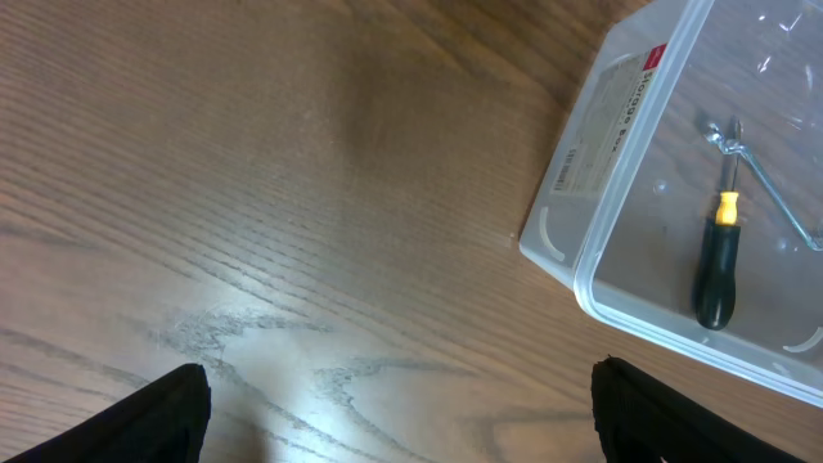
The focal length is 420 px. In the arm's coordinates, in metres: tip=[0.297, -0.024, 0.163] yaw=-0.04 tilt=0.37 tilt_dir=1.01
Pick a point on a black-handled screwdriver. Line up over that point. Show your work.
Black-handled screwdriver: pixel (715, 277)
Going straight down, the gripper lands at: (360, 249)
Offset right in the picture ~ 0.253 m
Offset up in the picture ~ -0.024 m
Picture right, in the arm's axes = (cos(yaw), sin(yaw)) = (cos(-0.04), sin(-0.04)) = (0.999, -0.040)
Picture up, in the arm's axes = (-sin(yaw), cos(yaw)) = (0.040, 0.999)
Move = offset right * picture right + offset up * picture up = 0.253 * (0.999, -0.040) + (-0.024) * (0.040, 0.999) = (0.252, -0.034) m
Goal = tip + move = (0.297, -0.024) + (0.252, -0.034) = (0.549, -0.058) m
Distance to move = sqrt(0.252**2 + (-0.034)**2) = 0.254 m
Lined up before the move (within 0.02 m)? 0.254 >= 0.02, so no
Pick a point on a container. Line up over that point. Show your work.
Container: pixel (704, 59)
Going straight down, the gripper lands at: (360, 249)
Offset right in the picture ~ 0.236 m
Offset up in the picture ~ 0.128 m
Picture right, in the arm's axes = (cos(yaw), sin(yaw)) = (cos(-0.04), sin(-0.04)) = (0.999, -0.040)
Picture up, in the arm's axes = (-sin(yaw), cos(yaw)) = (0.040, 0.999)
Move = offset right * picture right + offset up * picture up = 0.236 * (0.999, -0.040) + 0.128 * (0.040, 0.999) = (0.241, 0.118) m
Goal = tip + move = (0.297, -0.024) + (0.241, 0.118) = (0.538, 0.094) m
Distance to move = sqrt(0.241**2 + 0.118**2) = 0.268 m
Lined up before the move (within 0.02 m)? 0.268 >= 0.02, so no
